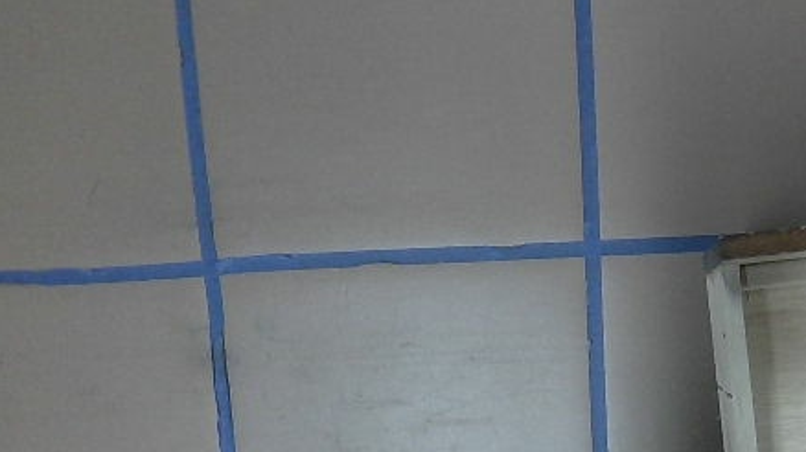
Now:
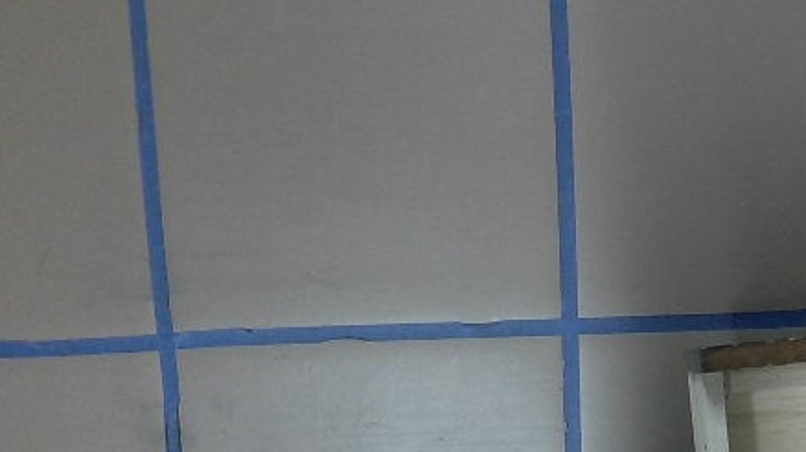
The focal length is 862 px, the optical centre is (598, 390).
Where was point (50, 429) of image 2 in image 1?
[103, 352]
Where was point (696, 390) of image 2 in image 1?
[714, 284]
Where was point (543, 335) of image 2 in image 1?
[567, 257]
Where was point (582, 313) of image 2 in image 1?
[604, 235]
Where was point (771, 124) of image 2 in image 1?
[784, 49]
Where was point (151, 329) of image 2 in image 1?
[196, 256]
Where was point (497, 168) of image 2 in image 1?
[522, 96]
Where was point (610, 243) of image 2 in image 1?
[630, 167]
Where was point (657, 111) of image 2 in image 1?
[675, 38]
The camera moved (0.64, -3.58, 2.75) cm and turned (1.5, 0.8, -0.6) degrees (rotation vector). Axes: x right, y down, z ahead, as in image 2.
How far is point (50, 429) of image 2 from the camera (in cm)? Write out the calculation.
Match in image 1: (103, 352)
Lens distortion: small
With the camera's turn undone = (103, 352) rotated by (-1.5, -0.8, 0.6) degrees = (88, 369)
Disparity in y = 369 - 429 = -60 px
Pixels from centre = 369 - 390 = -21 px
Depth = (focal length * move down - pixels from centre * move ahead) / disparity = (862 * (-3.58) - (-21) * 2.75) / (-60) = (-3085.96 - (-57.75)) / (-60) = -3028.21 / (-60) = 50.5 cm
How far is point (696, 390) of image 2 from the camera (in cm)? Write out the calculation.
Match in image 1: (714, 284)
Lens distortion: small
With the camera's turn undone = (714, 284) rotated by (-1.5, -0.8, 0.6) degrees = (702, 308)
Disparity in y = 308 - 390 = -82 px
Pixels from centre = 308 - 390 = -82 px
Depth = (focal length * move down - pixels from centre * move ahead) / disparity = (862 * (-3.58) - (-82) * 2.75) / (-82) = (-3085.96 - (-225.5)) / (-82) = -2860.46 / (-82) = 34.9 cm
